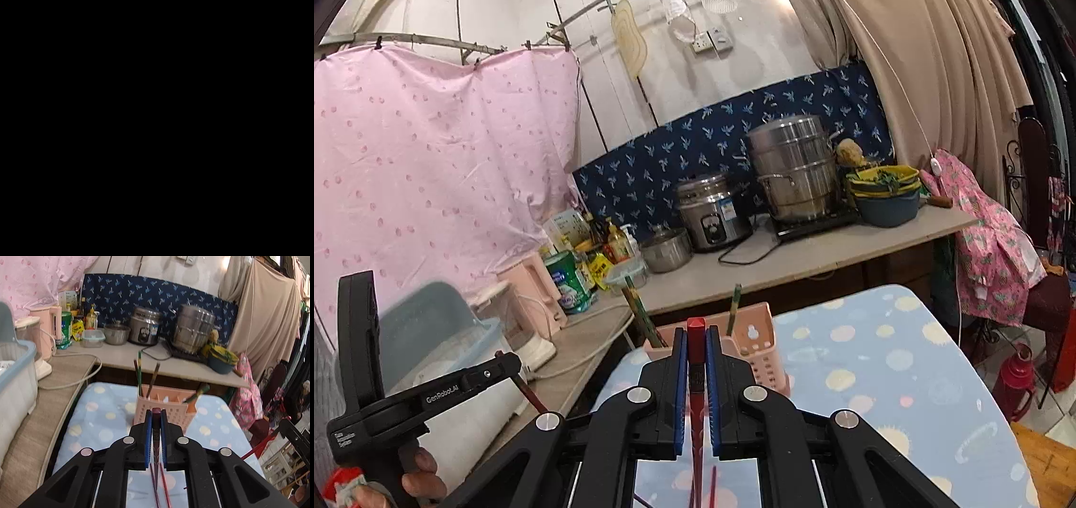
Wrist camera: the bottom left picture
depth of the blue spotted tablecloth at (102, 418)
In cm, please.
43.3 cm

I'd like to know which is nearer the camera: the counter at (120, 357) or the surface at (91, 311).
the counter at (120, 357)

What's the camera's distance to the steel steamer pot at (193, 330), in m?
0.823 m

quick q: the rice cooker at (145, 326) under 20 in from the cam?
nope

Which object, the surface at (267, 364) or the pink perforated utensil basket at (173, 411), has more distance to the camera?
the surface at (267, 364)

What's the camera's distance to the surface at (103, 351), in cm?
76.1 cm

